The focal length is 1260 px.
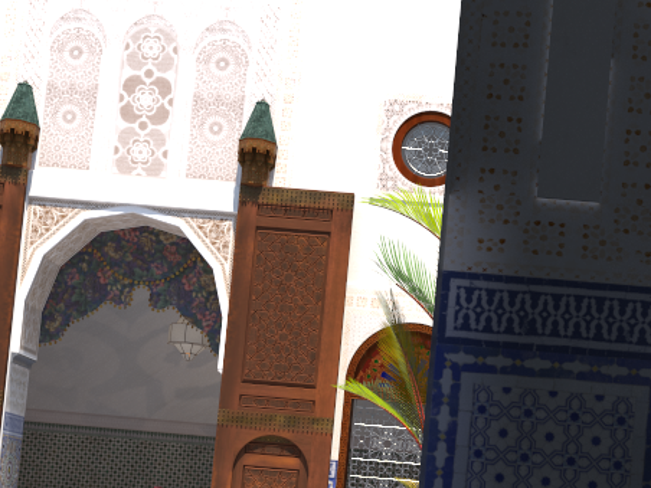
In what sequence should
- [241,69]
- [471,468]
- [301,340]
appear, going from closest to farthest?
1. [471,468]
2. [301,340]
3. [241,69]

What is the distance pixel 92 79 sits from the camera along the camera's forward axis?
6.82 meters

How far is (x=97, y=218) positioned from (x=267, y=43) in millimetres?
1236

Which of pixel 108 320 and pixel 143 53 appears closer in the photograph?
pixel 143 53

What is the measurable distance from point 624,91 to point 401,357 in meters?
3.90

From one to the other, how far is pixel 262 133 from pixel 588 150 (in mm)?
4920

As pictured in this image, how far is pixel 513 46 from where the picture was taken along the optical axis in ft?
5.66

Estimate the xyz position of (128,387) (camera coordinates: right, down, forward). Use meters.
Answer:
(-1.35, 0.99, 8.80)

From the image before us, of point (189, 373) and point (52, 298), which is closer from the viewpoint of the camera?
point (52, 298)

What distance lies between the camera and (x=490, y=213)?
168 cm

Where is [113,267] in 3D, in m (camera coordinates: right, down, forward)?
(-1.11, 0.14, 6.86)

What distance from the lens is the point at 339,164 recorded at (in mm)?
6570

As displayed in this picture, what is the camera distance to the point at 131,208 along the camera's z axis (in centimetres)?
663

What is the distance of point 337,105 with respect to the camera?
664cm

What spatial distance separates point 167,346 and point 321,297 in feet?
8.98

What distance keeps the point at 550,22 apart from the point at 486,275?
349 mm

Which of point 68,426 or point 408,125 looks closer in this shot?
point 408,125

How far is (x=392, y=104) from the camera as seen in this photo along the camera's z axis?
6.60 metres

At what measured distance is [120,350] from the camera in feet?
29.1

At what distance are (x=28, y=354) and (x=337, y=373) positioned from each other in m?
1.63

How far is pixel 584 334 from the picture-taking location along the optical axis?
1625 millimetres

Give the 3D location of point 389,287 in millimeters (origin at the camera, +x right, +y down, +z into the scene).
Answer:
(321, 217, 6394)

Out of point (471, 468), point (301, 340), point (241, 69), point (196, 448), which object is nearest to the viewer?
point (471, 468)
